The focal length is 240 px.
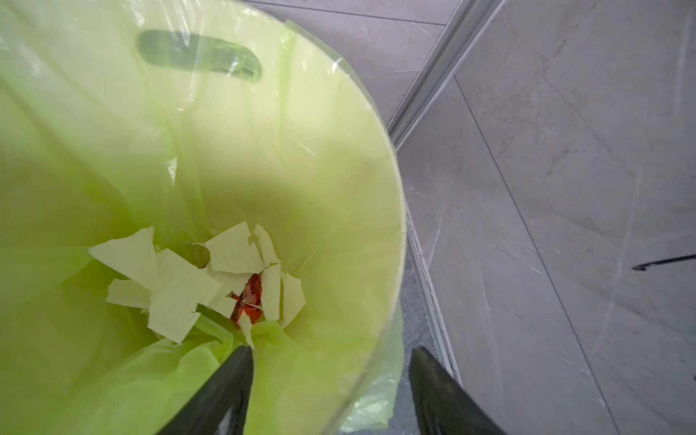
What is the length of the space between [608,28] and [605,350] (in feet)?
0.981

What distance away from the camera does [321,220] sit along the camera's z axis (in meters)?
0.230

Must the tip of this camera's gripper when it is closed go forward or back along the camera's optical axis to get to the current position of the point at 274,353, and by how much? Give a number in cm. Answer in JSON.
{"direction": "forward", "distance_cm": 8.9}

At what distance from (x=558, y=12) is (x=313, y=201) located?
334 mm

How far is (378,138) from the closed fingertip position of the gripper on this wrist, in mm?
118

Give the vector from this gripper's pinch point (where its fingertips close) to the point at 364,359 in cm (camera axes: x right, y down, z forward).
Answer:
(1.3, 1.0, 1.7)

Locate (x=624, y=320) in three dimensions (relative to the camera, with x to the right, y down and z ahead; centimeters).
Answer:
(28.3, 9.3, 23.8)

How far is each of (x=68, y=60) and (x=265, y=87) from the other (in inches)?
4.54

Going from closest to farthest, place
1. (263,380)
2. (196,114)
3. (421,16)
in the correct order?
(263,380), (196,114), (421,16)

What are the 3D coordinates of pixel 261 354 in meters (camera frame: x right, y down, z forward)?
(-0.060, 0.103, 0.197)

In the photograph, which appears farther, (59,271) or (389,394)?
(59,271)

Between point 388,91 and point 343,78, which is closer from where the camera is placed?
point 343,78

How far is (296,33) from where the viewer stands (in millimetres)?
163

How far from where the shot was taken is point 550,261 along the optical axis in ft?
0.969

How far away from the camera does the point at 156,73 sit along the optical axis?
17.2 centimetres

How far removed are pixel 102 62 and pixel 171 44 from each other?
0.141 feet

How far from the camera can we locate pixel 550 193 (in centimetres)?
29.0

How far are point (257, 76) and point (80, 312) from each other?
0.731 feet

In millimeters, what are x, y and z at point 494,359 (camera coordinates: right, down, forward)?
(250, 207, 380)

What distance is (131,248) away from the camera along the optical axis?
224mm

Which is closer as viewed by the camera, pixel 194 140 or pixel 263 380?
pixel 263 380

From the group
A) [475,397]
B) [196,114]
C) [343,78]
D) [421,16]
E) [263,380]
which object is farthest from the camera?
[475,397]

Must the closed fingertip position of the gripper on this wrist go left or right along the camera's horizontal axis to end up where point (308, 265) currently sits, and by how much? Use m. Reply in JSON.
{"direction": "left", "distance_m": 0.030}

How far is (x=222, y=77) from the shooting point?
0.604 feet

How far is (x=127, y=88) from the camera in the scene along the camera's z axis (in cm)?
17.1

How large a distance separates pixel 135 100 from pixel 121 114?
0.015 metres

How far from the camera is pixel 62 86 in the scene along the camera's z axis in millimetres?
151
